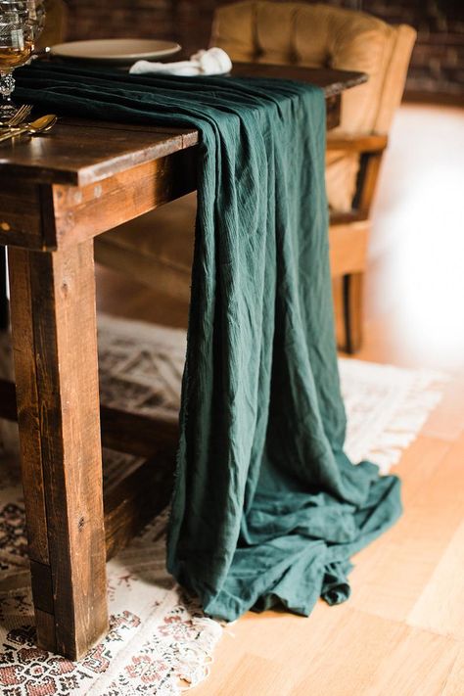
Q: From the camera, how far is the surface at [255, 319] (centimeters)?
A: 248.2cm.
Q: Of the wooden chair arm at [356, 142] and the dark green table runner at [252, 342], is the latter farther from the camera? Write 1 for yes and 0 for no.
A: 0
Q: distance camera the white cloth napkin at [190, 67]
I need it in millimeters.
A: 2652mm.
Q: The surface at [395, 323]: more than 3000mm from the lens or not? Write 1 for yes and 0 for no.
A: 1
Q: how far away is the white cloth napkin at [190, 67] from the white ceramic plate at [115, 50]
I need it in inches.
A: 12.3in.
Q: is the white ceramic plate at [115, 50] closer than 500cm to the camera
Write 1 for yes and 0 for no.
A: 1
